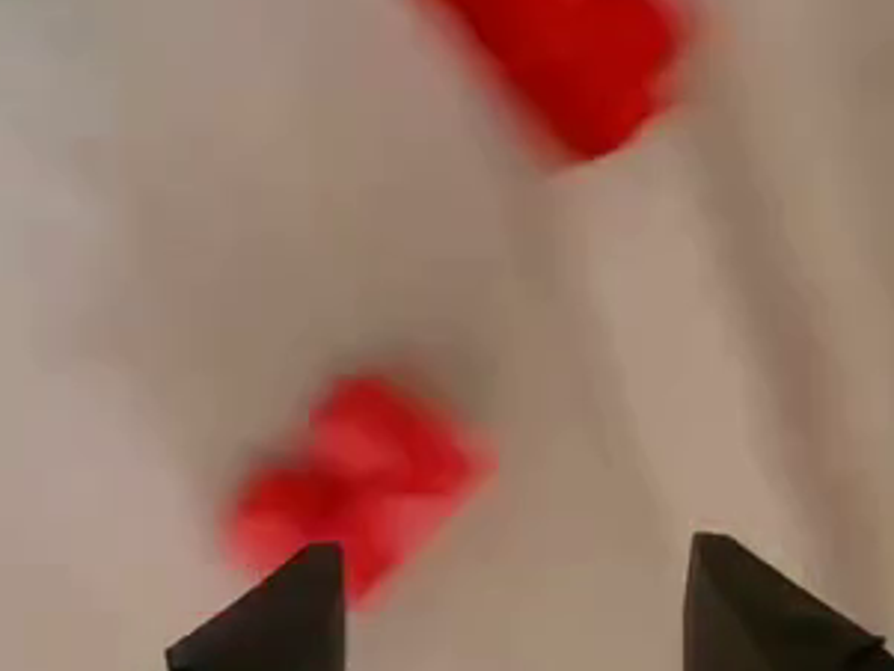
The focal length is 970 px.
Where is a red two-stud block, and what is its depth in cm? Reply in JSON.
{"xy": [387, 467], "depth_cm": 25.4}
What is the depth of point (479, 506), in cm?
27.4
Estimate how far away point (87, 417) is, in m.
0.250
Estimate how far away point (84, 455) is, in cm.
25.2
